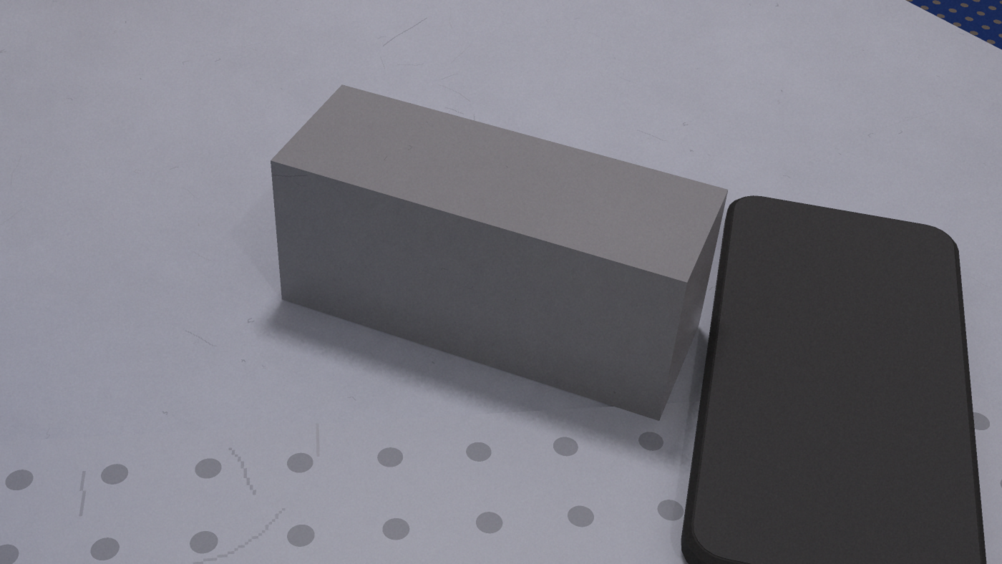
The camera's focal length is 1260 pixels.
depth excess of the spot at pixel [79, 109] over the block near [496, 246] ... 0.110 meters
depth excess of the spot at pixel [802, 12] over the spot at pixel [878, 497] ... 0.197 meters
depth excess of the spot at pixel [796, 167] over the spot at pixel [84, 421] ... 0.101 meters
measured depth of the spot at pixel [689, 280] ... 0.304 meters
